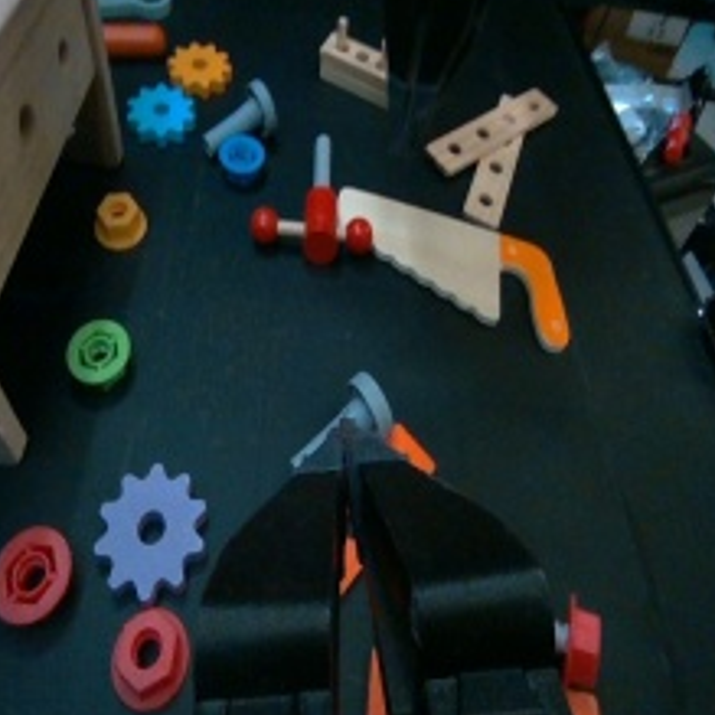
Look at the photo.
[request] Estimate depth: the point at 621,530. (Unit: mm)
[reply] It's 329 millimeters away.
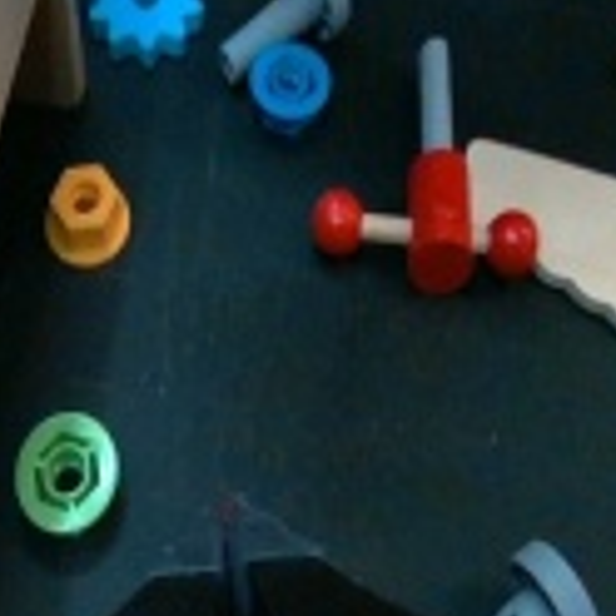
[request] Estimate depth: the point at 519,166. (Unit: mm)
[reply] It's 389 millimeters away.
